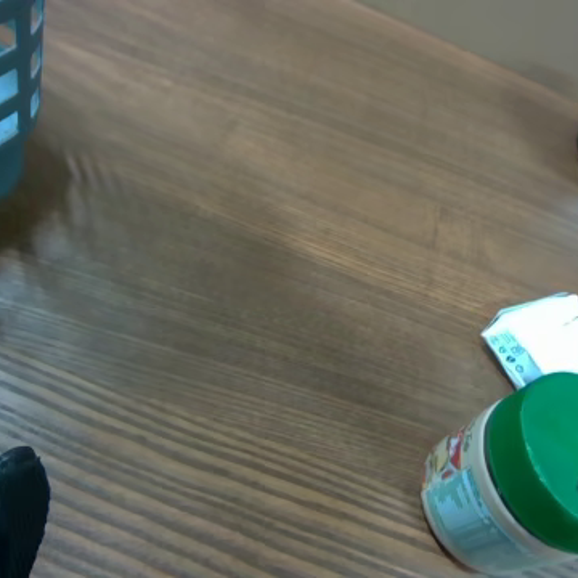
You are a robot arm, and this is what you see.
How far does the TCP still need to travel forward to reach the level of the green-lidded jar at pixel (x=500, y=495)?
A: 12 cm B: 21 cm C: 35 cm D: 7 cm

D

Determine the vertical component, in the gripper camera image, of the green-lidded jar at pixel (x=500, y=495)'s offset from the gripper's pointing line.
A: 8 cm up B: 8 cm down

B

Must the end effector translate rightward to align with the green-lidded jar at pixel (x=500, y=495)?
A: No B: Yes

B

